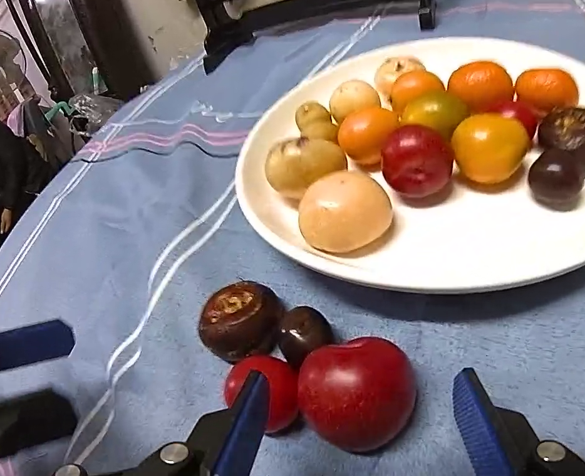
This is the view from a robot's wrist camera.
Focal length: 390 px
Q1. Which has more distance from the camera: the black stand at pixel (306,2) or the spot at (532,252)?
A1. The black stand at pixel (306,2).

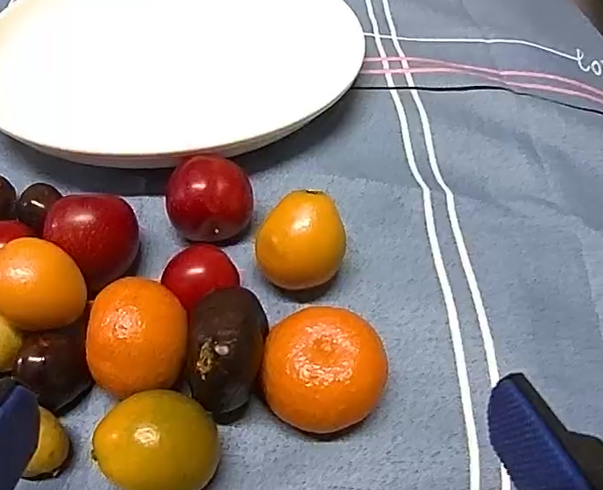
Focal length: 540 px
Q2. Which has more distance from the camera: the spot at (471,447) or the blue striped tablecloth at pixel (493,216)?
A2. The blue striped tablecloth at pixel (493,216).

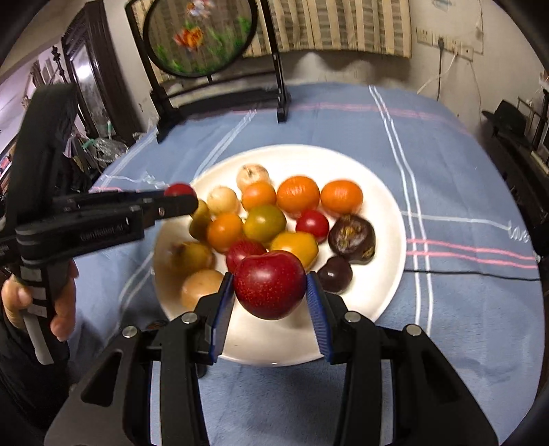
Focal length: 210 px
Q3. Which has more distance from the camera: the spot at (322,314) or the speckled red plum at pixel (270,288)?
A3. The speckled red plum at pixel (270,288).

